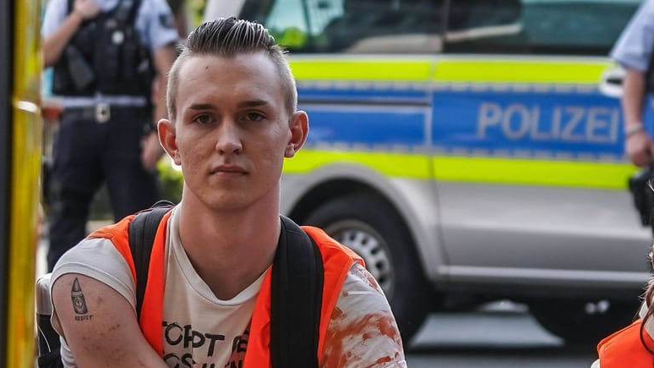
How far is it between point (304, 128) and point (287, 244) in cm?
29

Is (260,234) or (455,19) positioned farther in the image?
(455,19)

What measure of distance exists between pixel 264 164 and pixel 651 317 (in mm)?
768

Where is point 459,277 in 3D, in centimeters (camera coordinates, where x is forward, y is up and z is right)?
(1070, -46, 65)

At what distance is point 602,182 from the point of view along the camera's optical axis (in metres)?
10.2

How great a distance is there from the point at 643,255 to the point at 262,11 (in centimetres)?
260

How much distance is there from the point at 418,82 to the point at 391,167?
1.45 ft

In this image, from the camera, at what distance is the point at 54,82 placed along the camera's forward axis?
415 inches

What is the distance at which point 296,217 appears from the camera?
11259 millimetres

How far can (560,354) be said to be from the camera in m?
11.1

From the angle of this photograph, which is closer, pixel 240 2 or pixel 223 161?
pixel 223 161

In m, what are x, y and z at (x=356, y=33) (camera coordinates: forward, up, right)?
(11.10, 0.76, 0.15)

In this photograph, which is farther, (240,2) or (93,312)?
(240,2)

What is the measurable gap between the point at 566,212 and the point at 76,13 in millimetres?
2482

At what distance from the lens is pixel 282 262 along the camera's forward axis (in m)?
4.07

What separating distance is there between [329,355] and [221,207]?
0.34m

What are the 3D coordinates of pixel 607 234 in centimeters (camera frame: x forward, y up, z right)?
(1015, -23, 130)

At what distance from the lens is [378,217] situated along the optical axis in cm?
1090

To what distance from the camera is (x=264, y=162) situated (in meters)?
4.03

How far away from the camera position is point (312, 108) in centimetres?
1115

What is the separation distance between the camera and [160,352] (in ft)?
13.3
